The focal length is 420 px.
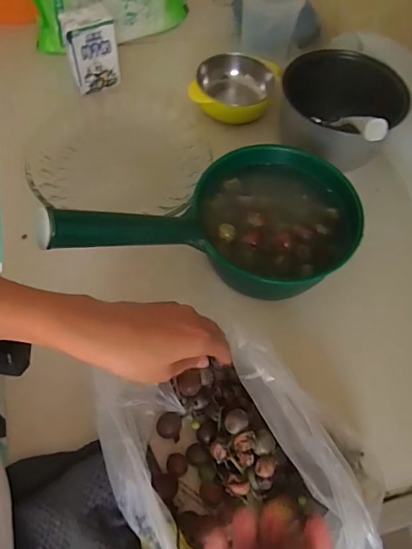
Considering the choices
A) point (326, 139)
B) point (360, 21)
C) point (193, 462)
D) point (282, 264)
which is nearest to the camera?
point (193, 462)

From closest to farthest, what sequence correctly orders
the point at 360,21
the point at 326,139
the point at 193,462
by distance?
the point at 193,462 → the point at 326,139 → the point at 360,21

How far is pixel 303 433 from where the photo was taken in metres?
0.35

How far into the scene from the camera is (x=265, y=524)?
0.25 metres

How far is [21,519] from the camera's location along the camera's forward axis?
36.7cm

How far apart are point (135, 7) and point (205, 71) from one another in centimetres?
15.3

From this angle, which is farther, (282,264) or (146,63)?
(146,63)

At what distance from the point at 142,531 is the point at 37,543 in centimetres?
9.5

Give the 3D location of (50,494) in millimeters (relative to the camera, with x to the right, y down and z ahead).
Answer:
(-133, 188, 362)

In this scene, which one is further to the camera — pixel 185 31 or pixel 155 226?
pixel 185 31

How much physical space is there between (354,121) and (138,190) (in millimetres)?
290

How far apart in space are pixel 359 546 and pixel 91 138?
0.57 meters

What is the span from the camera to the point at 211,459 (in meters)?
0.40

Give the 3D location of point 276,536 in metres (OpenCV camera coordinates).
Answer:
(0.040, 0.151, 0.243)

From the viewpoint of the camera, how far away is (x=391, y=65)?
570 mm

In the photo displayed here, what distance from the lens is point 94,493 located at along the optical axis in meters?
0.36

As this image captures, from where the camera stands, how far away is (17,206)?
1.733 ft

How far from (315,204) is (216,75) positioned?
307mm

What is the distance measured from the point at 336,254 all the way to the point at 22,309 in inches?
12.27

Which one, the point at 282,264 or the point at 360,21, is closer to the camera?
the point at 282,264

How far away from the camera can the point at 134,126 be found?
62.1 cm

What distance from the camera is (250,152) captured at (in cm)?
51.1

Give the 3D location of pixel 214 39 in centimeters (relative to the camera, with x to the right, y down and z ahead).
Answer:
(1.5, -43.2, 77.6)
